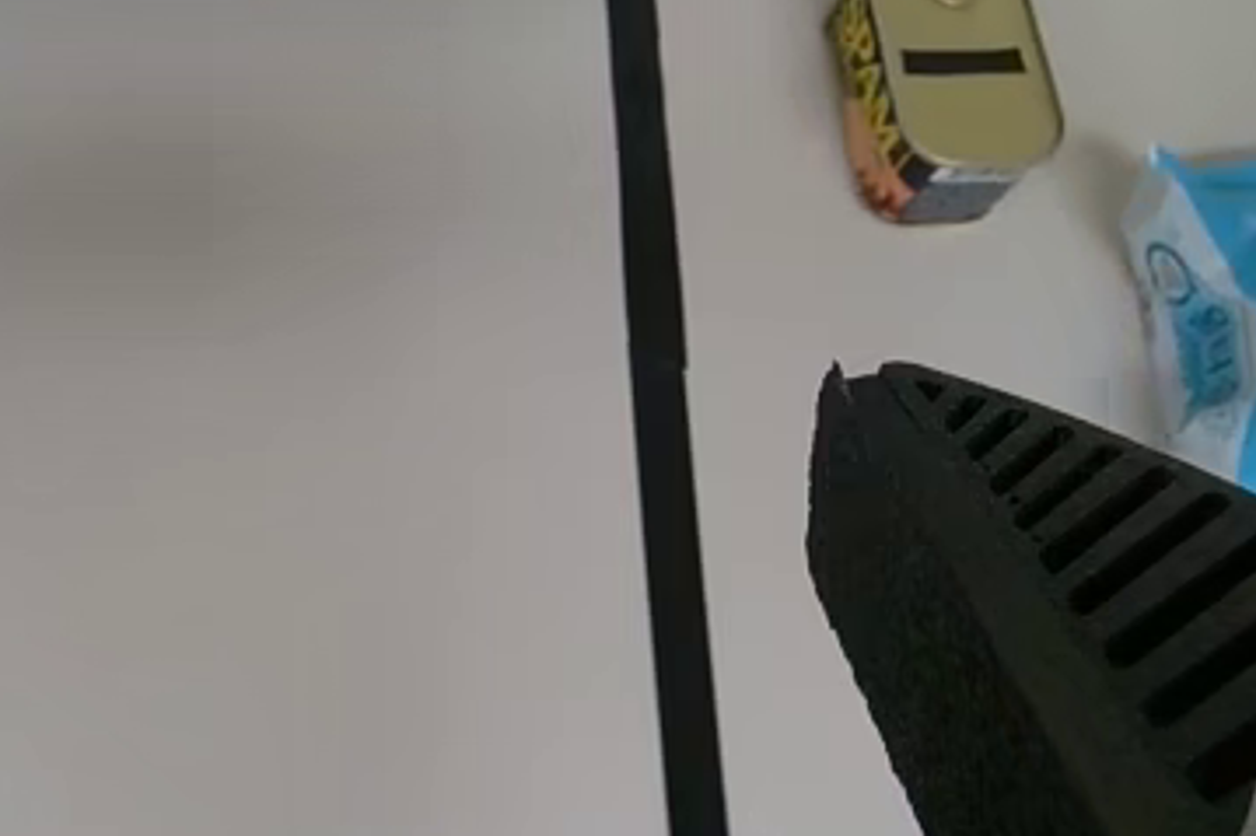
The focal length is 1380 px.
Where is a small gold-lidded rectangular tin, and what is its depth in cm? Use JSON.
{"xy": [939, 43], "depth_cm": 45.3}
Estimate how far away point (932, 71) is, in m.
0.449
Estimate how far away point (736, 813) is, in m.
0.400
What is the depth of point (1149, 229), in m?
0.453
